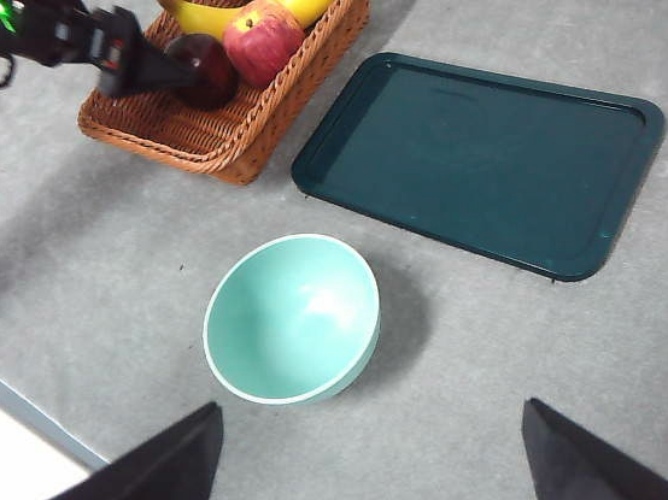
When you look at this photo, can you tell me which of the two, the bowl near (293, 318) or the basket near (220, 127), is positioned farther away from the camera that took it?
The basket is further away.
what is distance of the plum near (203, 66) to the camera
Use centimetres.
The plum near (203, 66) sits about 48.4 cm away.
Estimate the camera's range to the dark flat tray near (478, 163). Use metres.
It's 0.432 m away.
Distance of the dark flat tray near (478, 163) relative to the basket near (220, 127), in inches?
Around 9.9 in, point to point.
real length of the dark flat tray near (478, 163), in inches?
It's 10.7 in long.
